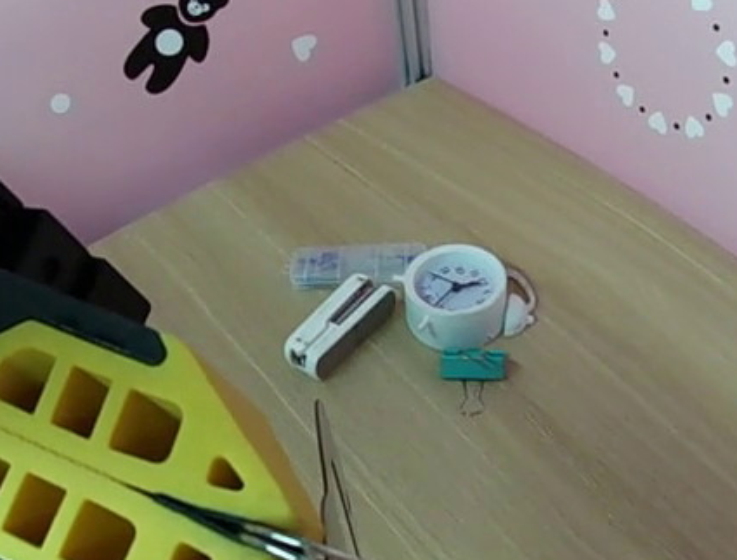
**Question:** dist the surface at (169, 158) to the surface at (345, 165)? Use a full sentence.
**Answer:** A straight line from the surface at (169, 158) to the surface at (345, 165) would be 21.7 cm long.

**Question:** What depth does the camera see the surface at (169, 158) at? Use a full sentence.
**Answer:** The photo places the surface at (169, 158) at a depth of 84.8 cm.

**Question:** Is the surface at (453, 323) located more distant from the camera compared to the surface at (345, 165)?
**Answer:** no

